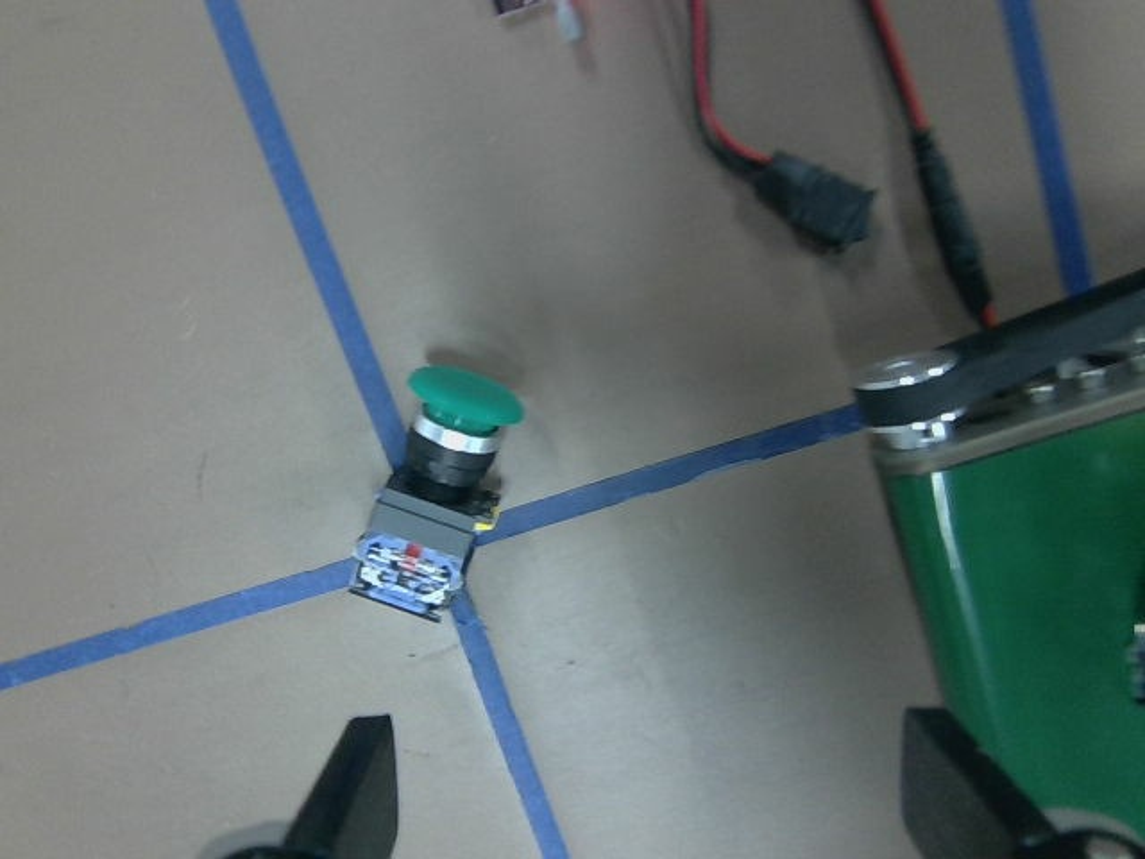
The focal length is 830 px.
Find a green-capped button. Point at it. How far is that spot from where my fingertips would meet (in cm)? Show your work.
Where the fingertips would meet: at (641, 730), depth ≈ 16.0 cm
Green-capped button: at (462, 401), depth ≈ 25.8 cm
Forward = object depth - fingertip depth = 25.8 - 16.0 = 9.8 cm
Right of the fingertips ≈ -4.8 cm
Down from the fingertips ≈ -6.7 cm
Total distance = √(forward² + right² + down²) = √(9.8² + (-4.8)² + (-6.7)²) = 12.8 cm
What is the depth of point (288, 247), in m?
0.280
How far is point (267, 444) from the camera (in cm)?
29.4
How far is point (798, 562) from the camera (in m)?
0.302
